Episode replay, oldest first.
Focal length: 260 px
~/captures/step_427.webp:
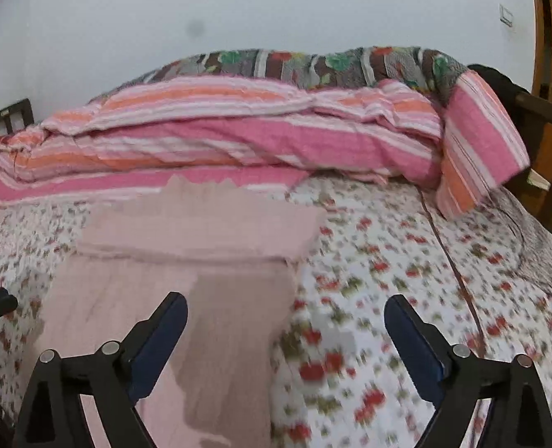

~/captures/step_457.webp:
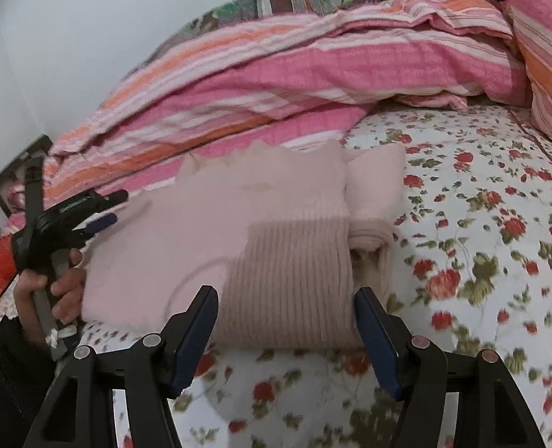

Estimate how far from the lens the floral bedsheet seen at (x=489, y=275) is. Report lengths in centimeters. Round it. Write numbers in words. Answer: eleven centimetres
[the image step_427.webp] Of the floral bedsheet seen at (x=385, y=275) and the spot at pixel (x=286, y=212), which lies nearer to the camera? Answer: the floral bedsheet seen at (x=385, y=275)
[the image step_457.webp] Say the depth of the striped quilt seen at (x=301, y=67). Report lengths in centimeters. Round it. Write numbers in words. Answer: thirty-one centimetres
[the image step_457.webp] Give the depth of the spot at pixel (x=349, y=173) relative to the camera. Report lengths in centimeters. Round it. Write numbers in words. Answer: twenty-one centimetres
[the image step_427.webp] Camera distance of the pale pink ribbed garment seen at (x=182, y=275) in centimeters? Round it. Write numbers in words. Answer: twenty-nine centimetres
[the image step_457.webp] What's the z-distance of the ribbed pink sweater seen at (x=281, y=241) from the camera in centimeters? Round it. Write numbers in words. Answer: sixteen centimetres
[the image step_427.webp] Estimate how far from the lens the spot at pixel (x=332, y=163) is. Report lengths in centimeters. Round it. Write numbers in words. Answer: forty-nine centimetres
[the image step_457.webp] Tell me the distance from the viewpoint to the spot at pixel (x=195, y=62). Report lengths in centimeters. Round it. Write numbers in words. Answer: thirty-four centimetres
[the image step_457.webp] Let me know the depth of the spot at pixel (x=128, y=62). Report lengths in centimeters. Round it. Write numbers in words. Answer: fifty-nine centimetres
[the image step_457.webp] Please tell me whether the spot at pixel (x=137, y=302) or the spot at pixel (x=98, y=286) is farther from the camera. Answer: the spot at pixel (x=98, y=286)
